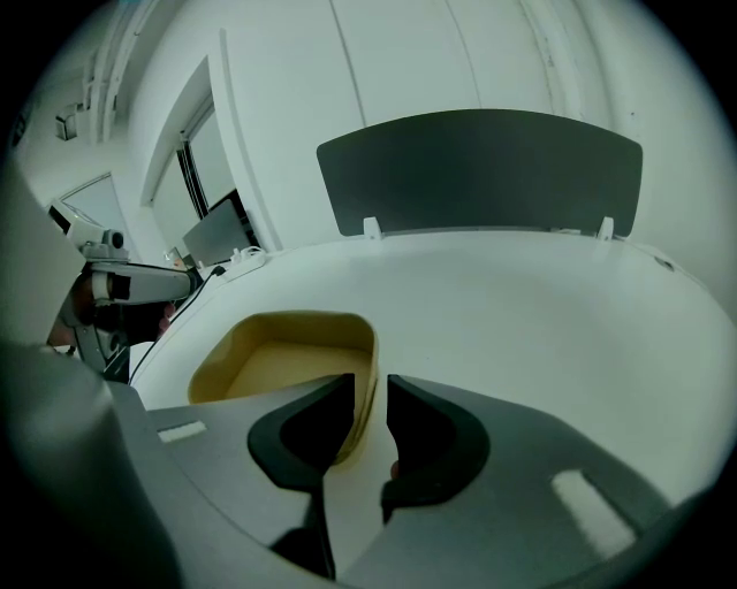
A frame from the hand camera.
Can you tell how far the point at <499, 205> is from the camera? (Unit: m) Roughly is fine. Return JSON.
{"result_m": 0.29}
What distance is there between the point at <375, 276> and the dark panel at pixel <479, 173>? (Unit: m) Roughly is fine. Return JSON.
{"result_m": 0.29}
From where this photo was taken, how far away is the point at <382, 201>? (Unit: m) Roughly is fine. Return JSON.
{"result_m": 0.37}
